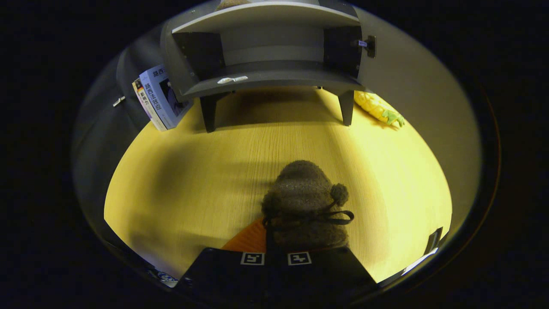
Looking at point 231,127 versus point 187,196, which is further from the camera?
point 231,127

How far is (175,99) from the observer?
1.084 ft

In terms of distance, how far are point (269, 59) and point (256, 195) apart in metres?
0.508

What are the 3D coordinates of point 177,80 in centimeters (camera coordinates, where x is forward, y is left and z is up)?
(17.1, 19.1, 17.5)

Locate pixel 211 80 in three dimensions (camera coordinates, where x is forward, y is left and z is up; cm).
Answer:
(23.3, 14.4, 19.7)

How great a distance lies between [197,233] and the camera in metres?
0.166

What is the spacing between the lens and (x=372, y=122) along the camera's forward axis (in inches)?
12.59

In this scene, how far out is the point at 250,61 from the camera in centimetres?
37.9

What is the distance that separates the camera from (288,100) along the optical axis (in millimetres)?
382

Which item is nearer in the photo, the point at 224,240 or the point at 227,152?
the point at 224,240

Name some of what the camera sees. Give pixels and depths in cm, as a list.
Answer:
- grey shoe cabinet (266,56): 36.6 cm

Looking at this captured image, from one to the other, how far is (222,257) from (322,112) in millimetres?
386

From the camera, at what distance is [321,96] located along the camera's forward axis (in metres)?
0.403

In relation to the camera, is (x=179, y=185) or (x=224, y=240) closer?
(x=224, y=240)

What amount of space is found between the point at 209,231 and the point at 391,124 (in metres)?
0.537

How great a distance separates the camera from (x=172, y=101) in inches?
12.54

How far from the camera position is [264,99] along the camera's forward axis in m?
0.388

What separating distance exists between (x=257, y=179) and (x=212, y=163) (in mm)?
98
